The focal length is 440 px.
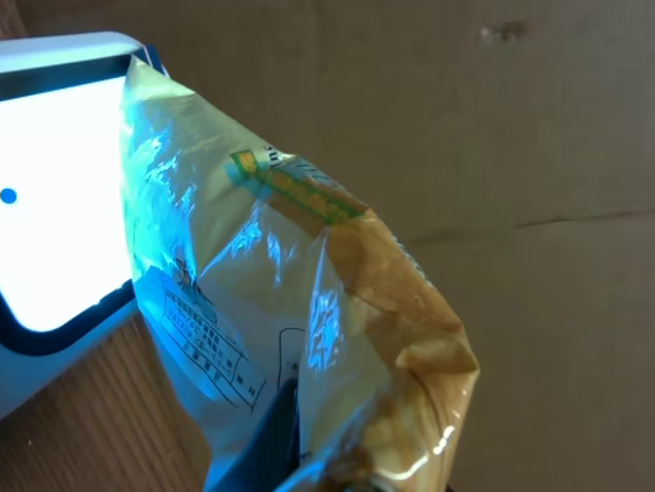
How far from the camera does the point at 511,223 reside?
23.4 cm

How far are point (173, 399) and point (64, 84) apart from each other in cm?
22.8

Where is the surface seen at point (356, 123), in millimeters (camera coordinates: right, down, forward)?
(15, -62, 225)

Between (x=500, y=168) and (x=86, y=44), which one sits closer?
(x=86, y=44)

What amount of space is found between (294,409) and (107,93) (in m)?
0.118

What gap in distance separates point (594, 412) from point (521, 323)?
0.080 metres

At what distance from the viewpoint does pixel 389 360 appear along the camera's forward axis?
0.071 metres

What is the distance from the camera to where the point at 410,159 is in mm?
228

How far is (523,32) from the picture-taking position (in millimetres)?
203

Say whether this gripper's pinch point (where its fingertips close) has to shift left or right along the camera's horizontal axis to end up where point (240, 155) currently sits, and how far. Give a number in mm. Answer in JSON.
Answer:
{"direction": "left", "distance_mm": 23}

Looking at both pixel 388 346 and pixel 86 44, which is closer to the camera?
pixel 388 346

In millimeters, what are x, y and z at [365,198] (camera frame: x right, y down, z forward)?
(20, -25, 238)

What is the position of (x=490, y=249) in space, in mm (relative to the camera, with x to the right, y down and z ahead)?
(89, 2, 240)

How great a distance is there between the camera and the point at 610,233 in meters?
0.230

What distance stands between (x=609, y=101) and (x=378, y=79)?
0.111m

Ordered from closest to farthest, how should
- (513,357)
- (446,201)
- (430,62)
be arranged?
(430,62) < (446,201) < (513,357)

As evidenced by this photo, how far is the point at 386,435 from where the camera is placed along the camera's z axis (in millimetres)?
63

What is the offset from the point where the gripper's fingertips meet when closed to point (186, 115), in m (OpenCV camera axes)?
(-0.041, -0.071, 0.030)

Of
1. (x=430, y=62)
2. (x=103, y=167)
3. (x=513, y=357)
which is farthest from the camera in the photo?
(x=513, y=357)

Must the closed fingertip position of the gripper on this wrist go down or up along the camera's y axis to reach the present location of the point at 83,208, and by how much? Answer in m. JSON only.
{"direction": "up", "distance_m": 0.046}

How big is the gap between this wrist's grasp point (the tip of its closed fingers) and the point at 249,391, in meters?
0.021

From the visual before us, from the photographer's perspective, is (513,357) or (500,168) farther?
(513,357)

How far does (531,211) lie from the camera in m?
0.231

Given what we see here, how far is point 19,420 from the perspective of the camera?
18.6 centimetres

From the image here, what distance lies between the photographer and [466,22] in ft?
0.669

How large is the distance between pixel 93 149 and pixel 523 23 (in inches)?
7.47

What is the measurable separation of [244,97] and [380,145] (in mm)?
73
